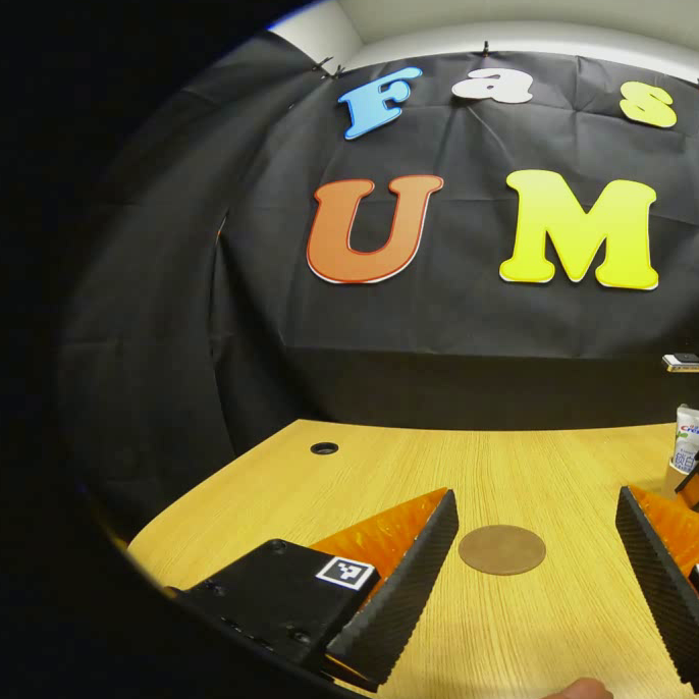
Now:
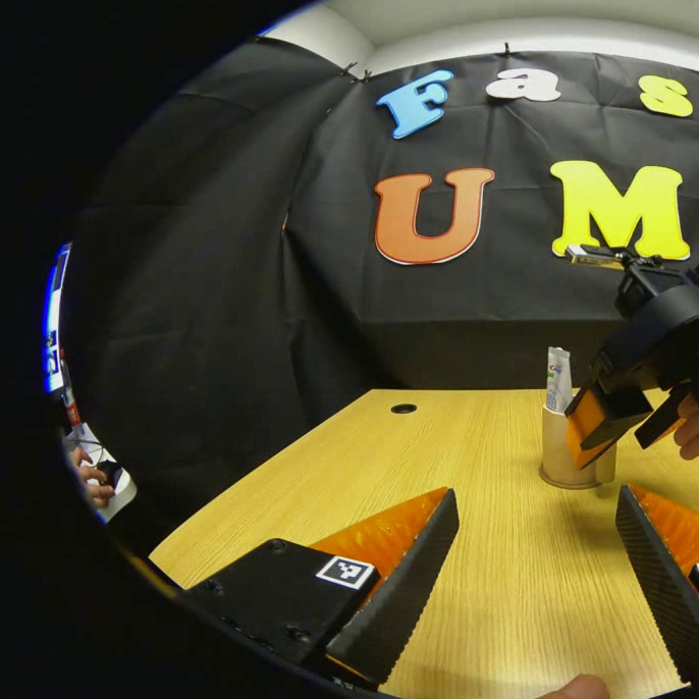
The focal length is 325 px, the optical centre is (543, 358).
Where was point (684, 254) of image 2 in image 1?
[651, 283]
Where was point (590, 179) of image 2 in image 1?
[551, 192]
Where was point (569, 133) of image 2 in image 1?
[533, 140]
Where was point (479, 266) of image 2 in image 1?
[415, 288]
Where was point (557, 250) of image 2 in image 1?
[505, 273]
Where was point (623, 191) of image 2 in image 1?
[587, 207]
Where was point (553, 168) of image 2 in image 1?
[510, 178]
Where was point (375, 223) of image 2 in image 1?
[309, 234]
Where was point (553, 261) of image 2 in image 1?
[500, 286]
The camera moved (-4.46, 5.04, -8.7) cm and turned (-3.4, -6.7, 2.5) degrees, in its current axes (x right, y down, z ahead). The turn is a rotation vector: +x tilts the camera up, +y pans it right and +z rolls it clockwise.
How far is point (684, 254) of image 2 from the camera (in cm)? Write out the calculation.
Match in image 1: (651, 283)
Lens distortion: too large to triangulate
Depth by eye ≈ 70.4 cm
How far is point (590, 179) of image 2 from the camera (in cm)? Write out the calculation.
Match in image 1: (551, 192)
Lens distortion: too large to triangulate
Depth by eye ≈ 65.8 cm
